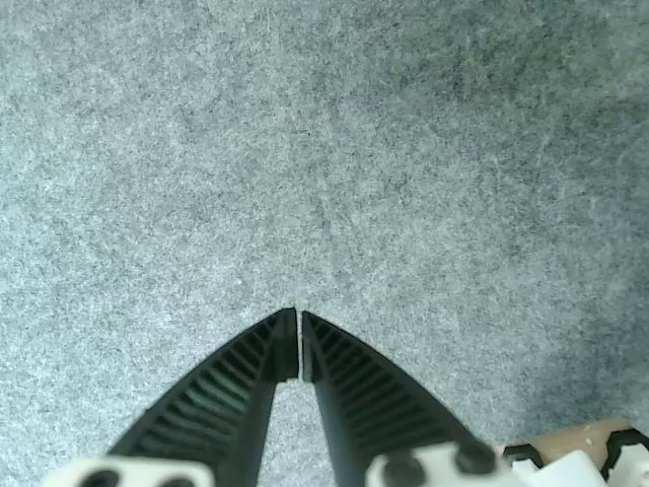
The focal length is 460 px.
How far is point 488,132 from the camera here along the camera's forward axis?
8.61 inches

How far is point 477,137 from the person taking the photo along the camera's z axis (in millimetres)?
220

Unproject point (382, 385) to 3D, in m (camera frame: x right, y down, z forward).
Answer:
(0.013, 0.030, 0.097)

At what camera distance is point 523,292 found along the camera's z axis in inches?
9.18

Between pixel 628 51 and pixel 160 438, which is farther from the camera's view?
pixel 628 51

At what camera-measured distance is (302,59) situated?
0.223 meters

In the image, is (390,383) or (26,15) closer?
(390,383)

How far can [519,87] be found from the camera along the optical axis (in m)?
0.212

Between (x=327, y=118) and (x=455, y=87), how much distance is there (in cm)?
6.3

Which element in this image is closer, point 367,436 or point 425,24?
point 367,436

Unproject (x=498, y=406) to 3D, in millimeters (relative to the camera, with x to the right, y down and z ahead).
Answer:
(94, 87, 247)

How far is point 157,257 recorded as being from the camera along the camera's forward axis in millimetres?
259

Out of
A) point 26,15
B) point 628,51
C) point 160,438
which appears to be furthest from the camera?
point 26,15

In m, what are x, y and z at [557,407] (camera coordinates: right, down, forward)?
(0.124, 0.086, 0.243)

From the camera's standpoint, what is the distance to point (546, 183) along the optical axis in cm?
22.0

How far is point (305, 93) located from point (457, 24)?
77 mm

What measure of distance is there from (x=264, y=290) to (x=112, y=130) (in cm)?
11.8

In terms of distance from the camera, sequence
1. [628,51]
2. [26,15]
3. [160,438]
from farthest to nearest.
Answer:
[26,15] > [628,51] > [160,438]

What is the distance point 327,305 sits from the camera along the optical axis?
0.822ft

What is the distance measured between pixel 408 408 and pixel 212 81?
0.647ft

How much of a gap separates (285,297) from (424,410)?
17.0cm

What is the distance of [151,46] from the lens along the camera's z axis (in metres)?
0.233

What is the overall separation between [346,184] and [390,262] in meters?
0.047
